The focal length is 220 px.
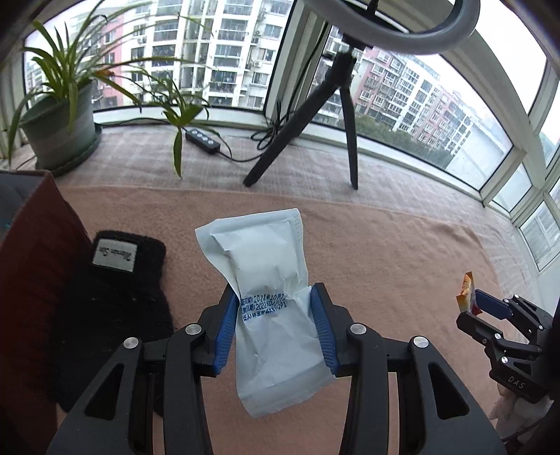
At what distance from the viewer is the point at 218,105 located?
0.351 m

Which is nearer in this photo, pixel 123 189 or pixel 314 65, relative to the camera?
pixel 123 189

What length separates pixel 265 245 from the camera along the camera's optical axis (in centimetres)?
12.5

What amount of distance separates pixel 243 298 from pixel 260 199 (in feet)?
0.541

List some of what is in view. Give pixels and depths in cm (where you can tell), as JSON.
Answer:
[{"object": "black knit glove", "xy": [112, 298], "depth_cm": 12.4}, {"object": "power strip", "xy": [203, 139], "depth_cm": 29.7}, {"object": "black tripod", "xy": [299, 119], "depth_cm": 22.6}, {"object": "potted plant", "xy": [59, 122]}, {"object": "dark red box", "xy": [31, 265]}, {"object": "pink blanket", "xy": [385, 252], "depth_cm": 25.7}]

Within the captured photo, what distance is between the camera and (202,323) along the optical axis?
8.1cm

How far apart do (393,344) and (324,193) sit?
0.824 ft

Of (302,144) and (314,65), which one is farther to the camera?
(302,144)

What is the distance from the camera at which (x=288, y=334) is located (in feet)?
0.375

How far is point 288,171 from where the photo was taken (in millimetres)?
310

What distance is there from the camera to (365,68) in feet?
0.991

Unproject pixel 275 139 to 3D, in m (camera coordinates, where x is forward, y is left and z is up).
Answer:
(0.241, 0.001, 0.111)

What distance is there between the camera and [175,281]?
172 mm

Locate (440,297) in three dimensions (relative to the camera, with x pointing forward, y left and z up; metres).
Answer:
(0.233, -0.234, -0.093)

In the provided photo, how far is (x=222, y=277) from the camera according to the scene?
0.613ft

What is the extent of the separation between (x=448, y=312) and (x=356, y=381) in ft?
0.936

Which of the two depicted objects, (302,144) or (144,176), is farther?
(302,144)

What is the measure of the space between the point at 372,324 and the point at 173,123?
0.332m
